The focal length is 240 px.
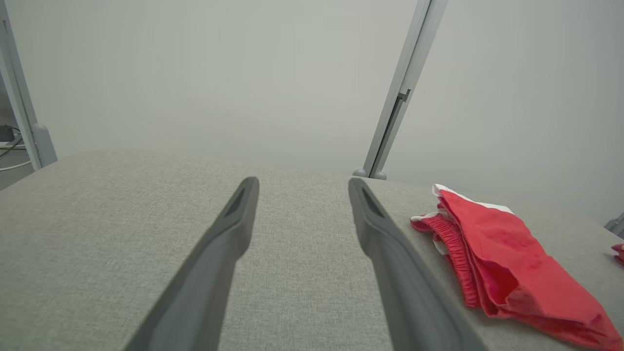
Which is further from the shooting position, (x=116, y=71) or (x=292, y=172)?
(x=116, y=71)

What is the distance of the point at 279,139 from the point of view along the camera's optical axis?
71.6 cm

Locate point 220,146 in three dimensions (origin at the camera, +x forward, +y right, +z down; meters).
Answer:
(0.721, -0.276, -0.064)

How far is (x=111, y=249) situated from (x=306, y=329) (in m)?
0.198

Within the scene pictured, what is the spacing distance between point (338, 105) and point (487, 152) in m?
0.513

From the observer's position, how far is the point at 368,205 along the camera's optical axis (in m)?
0.088

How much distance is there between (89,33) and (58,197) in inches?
20.75

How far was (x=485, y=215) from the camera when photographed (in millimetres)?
286

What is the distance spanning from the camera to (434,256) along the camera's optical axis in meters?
0.284

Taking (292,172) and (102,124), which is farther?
(102,124)

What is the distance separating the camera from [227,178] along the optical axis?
37.5 centimetres

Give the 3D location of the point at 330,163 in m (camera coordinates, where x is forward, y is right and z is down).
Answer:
(0.759, 0.060, -0.013)

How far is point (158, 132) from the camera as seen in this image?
0.693 m

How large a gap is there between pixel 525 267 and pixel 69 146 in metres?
1.087

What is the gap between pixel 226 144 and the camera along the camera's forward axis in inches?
28.27

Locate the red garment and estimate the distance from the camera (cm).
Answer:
[507,258], 22.7 cm

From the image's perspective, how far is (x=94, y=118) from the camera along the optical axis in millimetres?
667

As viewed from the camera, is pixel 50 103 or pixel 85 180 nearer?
pixel 85 180
